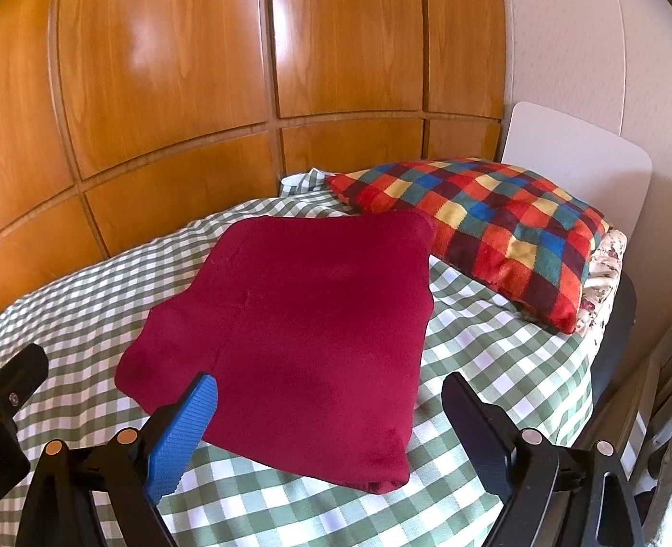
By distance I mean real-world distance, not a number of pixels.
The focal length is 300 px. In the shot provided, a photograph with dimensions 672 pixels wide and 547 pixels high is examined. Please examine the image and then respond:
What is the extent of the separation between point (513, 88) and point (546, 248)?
0.778 meters

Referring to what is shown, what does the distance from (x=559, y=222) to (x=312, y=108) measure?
0.471 meters

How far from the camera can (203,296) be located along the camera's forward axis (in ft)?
0.712

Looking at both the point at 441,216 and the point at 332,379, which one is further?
the point at 441,216

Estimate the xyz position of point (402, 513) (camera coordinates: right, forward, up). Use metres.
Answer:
(0.043, 0.135, -0.146)

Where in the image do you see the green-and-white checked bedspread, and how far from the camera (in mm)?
(498, 369), 214 mm

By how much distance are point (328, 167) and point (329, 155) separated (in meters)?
0.029

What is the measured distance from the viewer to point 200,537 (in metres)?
0.116

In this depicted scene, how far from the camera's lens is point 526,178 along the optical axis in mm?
424

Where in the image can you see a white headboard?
[580,153]

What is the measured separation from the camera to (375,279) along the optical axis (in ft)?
0.732

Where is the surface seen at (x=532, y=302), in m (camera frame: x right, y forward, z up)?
(0.200, 0.253, -0.026)

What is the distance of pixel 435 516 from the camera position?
0.433ft

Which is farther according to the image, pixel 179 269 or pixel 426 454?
pixel 179 269

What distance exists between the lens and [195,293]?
8.73 inches

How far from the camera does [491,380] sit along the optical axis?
21.1cm

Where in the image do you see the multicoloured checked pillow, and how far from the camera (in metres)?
(489, 225), 0.323 metres

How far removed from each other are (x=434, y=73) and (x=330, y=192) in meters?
0.438

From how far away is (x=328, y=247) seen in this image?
26.0 centimetres

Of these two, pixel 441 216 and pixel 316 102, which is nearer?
pixel 441 216
